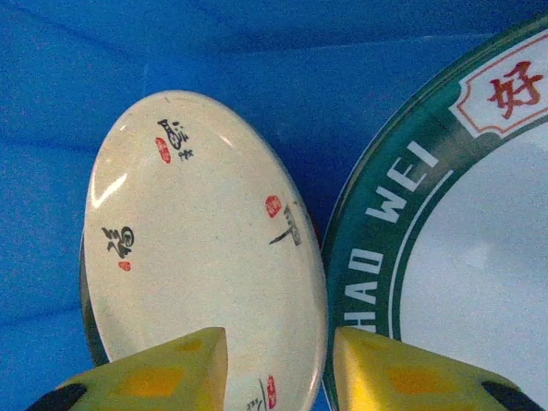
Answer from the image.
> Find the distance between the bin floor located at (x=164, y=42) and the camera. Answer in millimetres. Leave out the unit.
183
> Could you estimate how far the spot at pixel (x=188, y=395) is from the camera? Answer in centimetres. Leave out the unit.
6.0
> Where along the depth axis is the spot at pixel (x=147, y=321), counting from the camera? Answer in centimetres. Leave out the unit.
17.9
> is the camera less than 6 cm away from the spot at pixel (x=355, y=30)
no
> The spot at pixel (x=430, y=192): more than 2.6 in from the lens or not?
yes
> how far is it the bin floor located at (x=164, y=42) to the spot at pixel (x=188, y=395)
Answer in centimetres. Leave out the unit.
17.3
